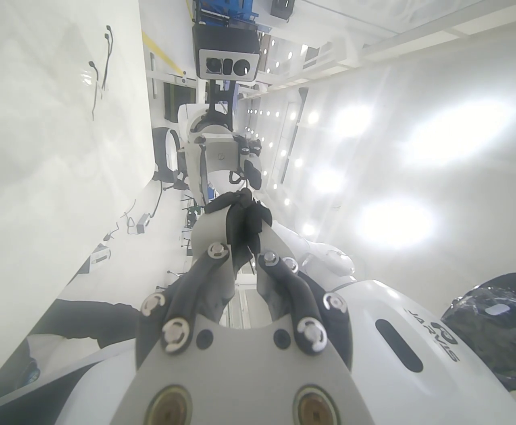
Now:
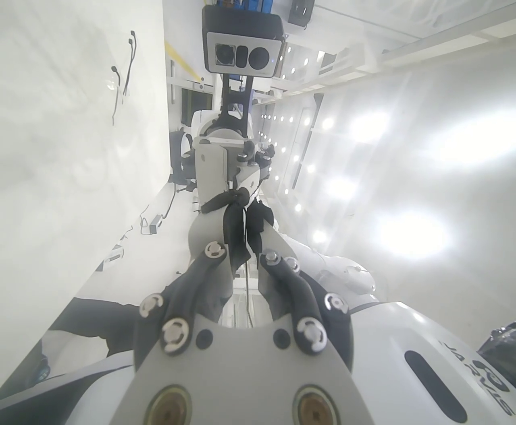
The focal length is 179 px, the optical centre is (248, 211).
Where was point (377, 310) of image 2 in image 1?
[354, 288]
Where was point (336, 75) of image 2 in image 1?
[319, 69]
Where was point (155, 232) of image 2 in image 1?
[142, 231]
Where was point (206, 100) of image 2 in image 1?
[189, 94]
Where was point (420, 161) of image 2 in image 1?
[400, 153]
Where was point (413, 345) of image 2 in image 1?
[383, 314]
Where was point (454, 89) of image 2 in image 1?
[429, 83]
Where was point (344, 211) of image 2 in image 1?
[331, 203]
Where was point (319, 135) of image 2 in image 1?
[305, 130]
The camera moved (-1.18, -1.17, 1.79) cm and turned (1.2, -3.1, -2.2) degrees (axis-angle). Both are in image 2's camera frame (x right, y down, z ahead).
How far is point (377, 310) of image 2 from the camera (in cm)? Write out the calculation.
In image 1: (354, 288)
Lens distortion: small
With the camera's turn undone = (354, 288) rotated by (-1.2, 3.1, 2.2) degrees = (365, 300)
Shift in x = 365 - 377 = -12 px
Pixels from centre = 365 - 248 = 117 px
Depth = (focal length * move right - pixels from centre * move ahead) / shift = (179 * (-1.18) - 117 * 1.79) / (-12) = (-211.22 - 209.43) / (-12) = -420.65 / (-12) = 35.1 cm
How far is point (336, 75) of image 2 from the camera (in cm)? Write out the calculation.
In image 1: (319, 69)
Lens distortion: small
With the camera's turn undone = (319, 69) rotated by (-1.2, 3.1, 2.2) degrees = (335, 75)
Shift in x = 335 - 336 = -1 px, too small to triangulate
Depth by eye ~ 538.7 cm
